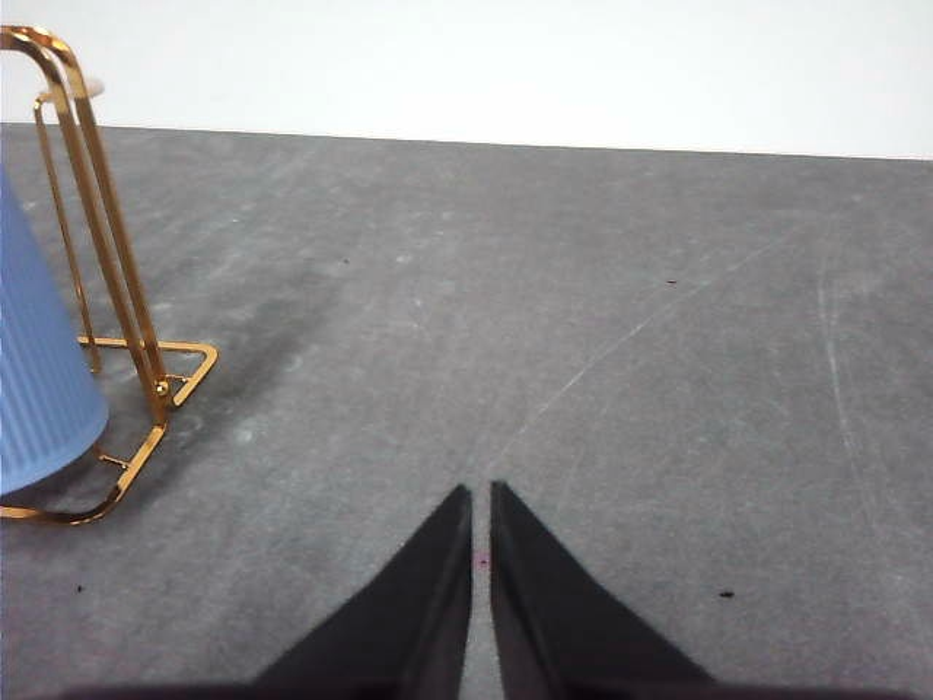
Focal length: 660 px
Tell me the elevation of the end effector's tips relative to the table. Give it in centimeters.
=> 11.6 cm
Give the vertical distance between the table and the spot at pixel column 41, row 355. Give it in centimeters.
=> 7.4 cm
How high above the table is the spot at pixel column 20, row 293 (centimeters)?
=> 9.8 cm
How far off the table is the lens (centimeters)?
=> 21.0 cm
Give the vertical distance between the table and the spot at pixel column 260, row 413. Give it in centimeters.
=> 0.0 cm
